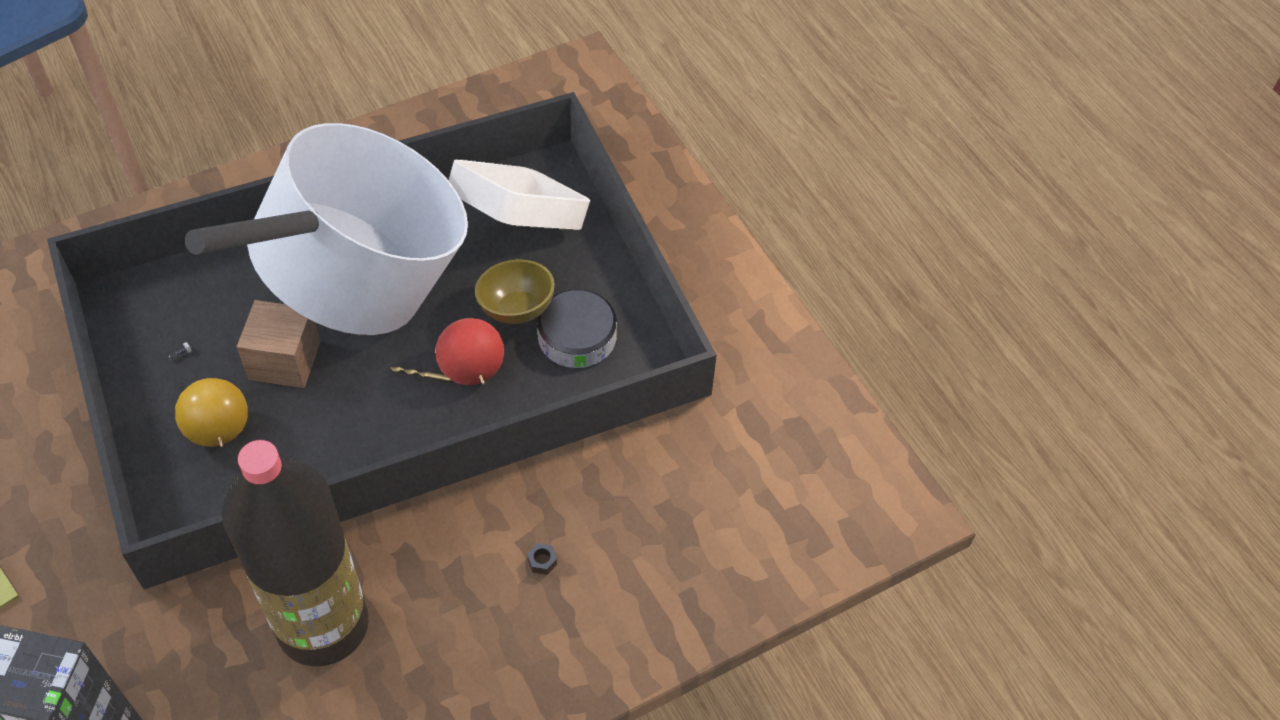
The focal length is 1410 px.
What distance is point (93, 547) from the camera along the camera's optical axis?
1376mm

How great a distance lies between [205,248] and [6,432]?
397mm

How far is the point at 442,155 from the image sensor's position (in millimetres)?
1624

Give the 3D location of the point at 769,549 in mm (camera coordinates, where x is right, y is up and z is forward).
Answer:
(128, -188, 1395)

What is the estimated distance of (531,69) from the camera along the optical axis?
5.780ft

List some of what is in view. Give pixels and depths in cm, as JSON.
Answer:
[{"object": "tray", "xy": [518, 204], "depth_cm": 148.7}]

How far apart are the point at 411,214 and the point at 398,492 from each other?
1.095ft

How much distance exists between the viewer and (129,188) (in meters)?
2.476

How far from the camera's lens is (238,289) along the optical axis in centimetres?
155.3

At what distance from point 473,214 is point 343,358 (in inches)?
9.40

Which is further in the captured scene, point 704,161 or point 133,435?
point 704,161

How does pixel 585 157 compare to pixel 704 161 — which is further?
pixel 704 161

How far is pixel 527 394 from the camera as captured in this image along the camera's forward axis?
148.6 centimetres

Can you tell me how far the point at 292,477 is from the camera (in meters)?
1.111

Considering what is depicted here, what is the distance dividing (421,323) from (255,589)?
41.6 centimetres

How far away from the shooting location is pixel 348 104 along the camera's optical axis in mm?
2604

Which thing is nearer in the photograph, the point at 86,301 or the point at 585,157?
the point at 86,301

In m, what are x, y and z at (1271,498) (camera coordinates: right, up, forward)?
(0.981, -0.215, 2.187)
